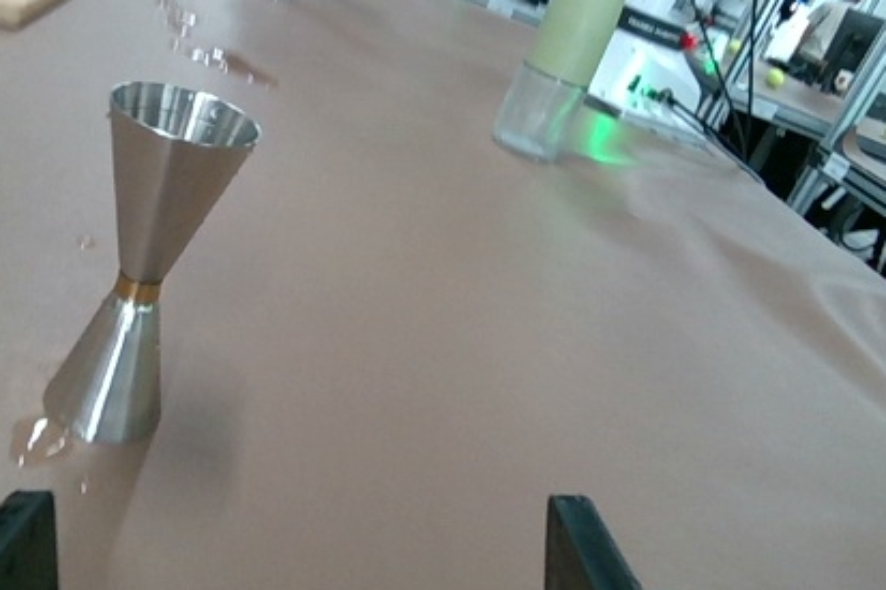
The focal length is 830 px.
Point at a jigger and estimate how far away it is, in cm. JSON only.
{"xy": [181, 142], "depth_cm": 23.6}
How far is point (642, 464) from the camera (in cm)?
38.9
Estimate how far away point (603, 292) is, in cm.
57.4
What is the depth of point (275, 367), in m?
0.356
